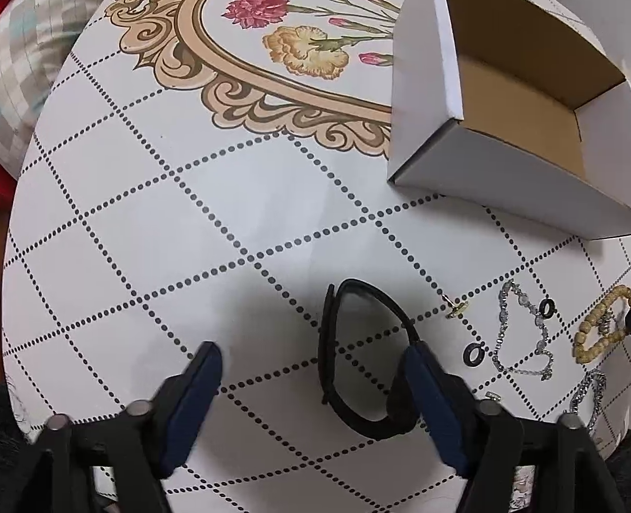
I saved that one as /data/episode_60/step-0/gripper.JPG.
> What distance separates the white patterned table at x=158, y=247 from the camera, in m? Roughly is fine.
0.14 m
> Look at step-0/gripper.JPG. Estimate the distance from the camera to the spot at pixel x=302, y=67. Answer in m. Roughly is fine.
0.16 m
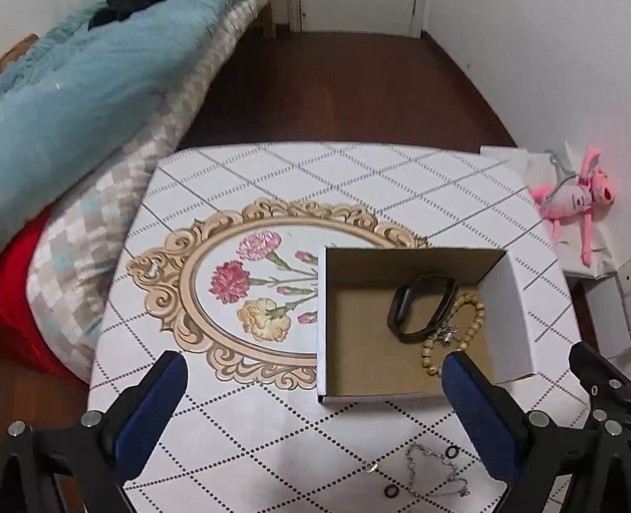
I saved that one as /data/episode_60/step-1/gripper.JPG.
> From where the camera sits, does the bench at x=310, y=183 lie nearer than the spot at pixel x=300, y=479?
no
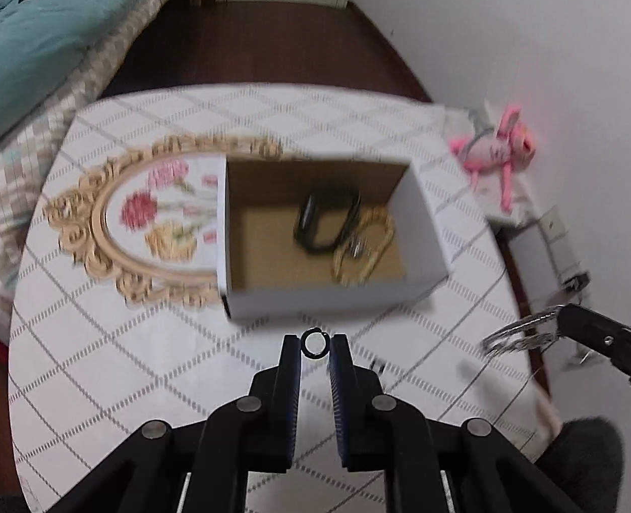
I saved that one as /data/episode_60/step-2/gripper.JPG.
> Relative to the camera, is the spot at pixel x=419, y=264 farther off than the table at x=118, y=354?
yes
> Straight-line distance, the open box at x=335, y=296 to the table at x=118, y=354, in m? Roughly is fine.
0.19 m
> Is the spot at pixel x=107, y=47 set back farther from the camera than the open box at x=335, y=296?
yes
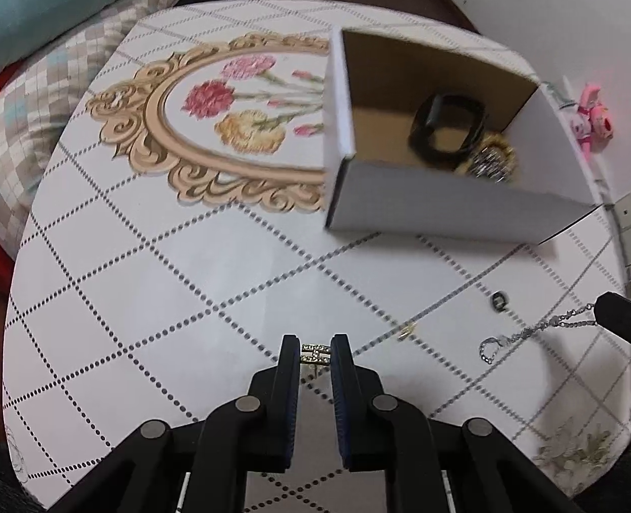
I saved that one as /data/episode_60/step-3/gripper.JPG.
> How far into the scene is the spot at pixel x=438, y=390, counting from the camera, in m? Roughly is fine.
0.16 m
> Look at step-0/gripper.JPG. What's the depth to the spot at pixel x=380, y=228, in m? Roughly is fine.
0.15 m
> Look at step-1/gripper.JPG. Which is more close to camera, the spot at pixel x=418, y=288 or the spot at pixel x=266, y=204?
the spot at pixel x=418, y=288
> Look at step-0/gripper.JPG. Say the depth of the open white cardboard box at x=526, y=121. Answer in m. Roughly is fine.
0.17 m
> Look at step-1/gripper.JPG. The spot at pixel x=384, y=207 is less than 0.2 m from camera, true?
no
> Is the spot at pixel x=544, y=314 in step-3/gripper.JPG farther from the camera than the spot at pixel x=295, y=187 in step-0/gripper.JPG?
yes
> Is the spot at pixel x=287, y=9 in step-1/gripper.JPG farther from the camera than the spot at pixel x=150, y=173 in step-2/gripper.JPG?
yes
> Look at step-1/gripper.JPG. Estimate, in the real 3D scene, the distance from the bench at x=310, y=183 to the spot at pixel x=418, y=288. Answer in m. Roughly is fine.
0.19 m
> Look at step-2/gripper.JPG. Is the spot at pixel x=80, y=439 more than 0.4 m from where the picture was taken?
no
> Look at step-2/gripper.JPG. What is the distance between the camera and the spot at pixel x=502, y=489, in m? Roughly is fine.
0.04 m
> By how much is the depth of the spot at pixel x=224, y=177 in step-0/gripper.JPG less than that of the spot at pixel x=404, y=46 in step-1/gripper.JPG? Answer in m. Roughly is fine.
1.52 m
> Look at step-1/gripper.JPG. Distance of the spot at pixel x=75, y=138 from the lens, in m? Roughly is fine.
0.31 m
